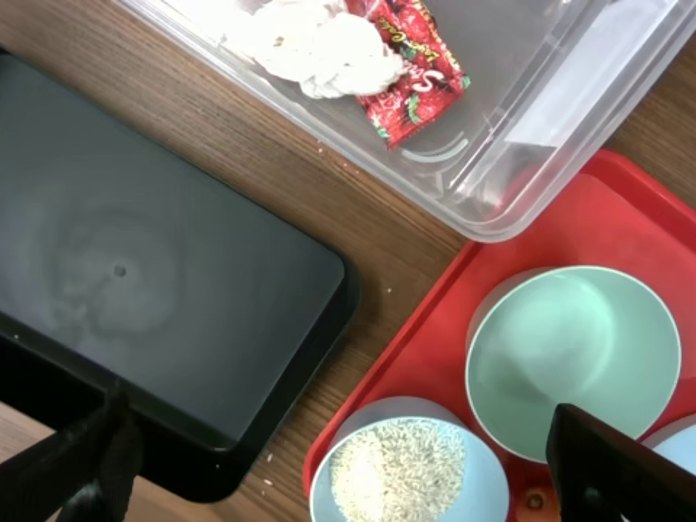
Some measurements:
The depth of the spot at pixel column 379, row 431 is 315 mm.
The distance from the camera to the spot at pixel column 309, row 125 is 274 mm.
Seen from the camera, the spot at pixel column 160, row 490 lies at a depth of 330 mm.
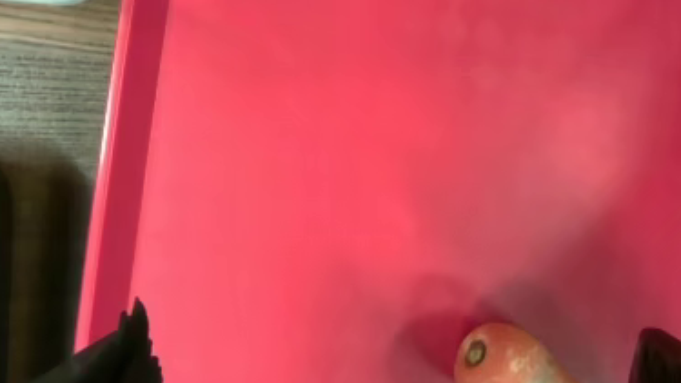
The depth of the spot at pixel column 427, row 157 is 244 mm.
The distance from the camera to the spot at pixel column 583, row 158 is 260 mm.
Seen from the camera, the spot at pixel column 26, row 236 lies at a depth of 218 mm.
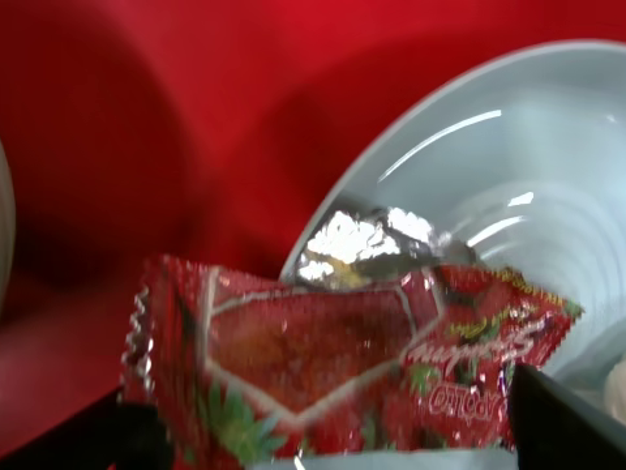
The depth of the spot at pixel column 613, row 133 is 130 mm.
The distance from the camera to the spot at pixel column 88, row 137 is 95 mm.
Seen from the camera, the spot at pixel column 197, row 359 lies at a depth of 71 mm.
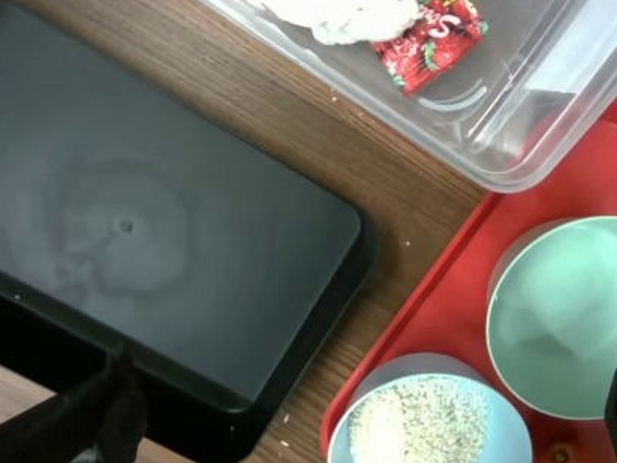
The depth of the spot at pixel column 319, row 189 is 294 mm.
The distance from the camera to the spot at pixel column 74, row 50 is 291 mm.
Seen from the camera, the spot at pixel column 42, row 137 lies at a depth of 307 mm.
